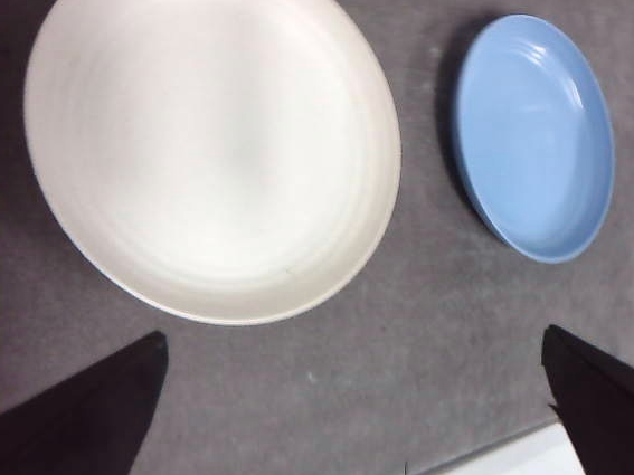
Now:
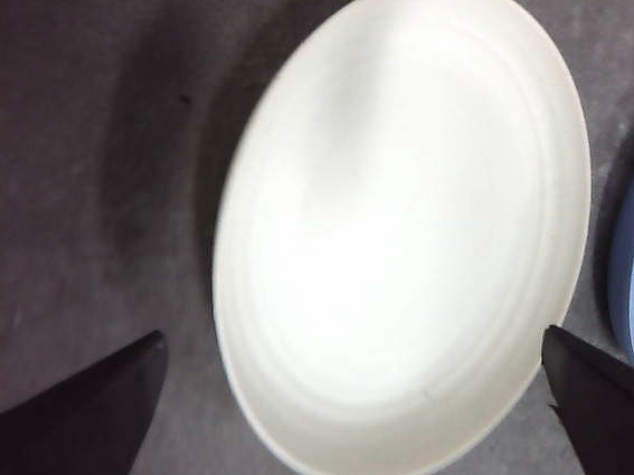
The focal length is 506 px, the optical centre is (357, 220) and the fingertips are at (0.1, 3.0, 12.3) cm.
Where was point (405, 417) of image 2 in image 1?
[271, 288]
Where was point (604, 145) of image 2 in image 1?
[420, 66]
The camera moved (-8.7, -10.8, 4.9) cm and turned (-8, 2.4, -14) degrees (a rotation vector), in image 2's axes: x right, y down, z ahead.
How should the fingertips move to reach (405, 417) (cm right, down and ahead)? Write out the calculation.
Same point in image 1: (271, 288)
Lens distortion: small
Corrected for the turn = (271, 288) rotated by (8, -2.4, 14) degrees = (244, 192)
Parallax in y = 192 - 417 = -225 px
Pixels from centre = 192 - 220 = -28 px
Depth = (focal length * move down - pixels from centre * move ahead) / parallax = (506 * (-10.8) - (-28) * 4.9) / (-225) = (-5464.8 - (-137.2)) / (-225) = -5327.6 / (-225) = 23.7 cm
Right of the camera = (x - centre x) * depth / focal length = (405 - 357) * 23.7 / 506 = 2.2 cm
Down from the camera = (y - centre y) * depth / focal length = (417 - 220) * 23.7 / 506 = 9.2 cm
Offset = (right, down, depth) - fingertips = (2.2, 9.2, 23.7) - (0.1, 3.0, 12.3) = (2.1, 6.2, 11.4) cm
Between the fingers? no
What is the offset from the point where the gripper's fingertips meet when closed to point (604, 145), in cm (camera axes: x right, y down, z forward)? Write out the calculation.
Same point in image 1: (420, 66)
Lens distortion: small
Corrected for the turn = (420, 66) rotated by (8, -2.4, 14) degrees = (447, 5)
Parallax in x = 447 - 604 = -157 px
Pixels from centre = 447 - 357 = 90 px
Depth = (focal length * move right - pixels from centre * move ahead) / parallax = (506 * (-8.7) - 90 * 4.9) / (-157) = (-4402.2 - 441) / (-157) = -4843.2 / (-157) = 30.8 cm
Right of the camera = (x - centre x) * depth / focal length = (604 - 357) * 30.8 / 506 = 15.0 cm
Down from the camera = (y - centre y) * depth / focal length = (145 - 220) * 30.8 / 506 = -4.6 cm
Offset = (right, down, depth) - fingertips = (15.0, -4.6, 30.8) - (0.1, 3.0, 12.3) = (14.9, -7.6, 18.5) cm
Between the fingers? no
